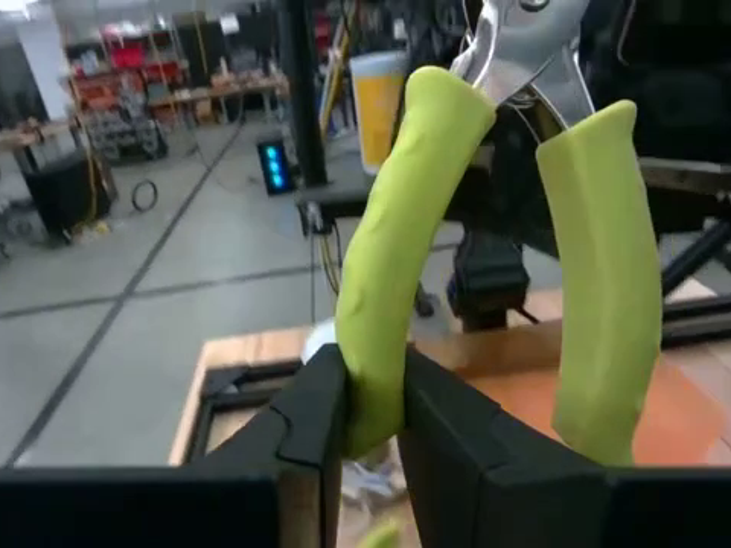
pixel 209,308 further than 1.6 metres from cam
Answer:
yes
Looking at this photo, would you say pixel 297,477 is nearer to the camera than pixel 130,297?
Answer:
yes
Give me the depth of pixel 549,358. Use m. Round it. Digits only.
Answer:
0.6
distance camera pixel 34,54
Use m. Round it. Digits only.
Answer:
4.3
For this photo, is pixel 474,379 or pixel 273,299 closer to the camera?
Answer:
pixel 474,379
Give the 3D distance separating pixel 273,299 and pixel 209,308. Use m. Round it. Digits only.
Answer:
0.3
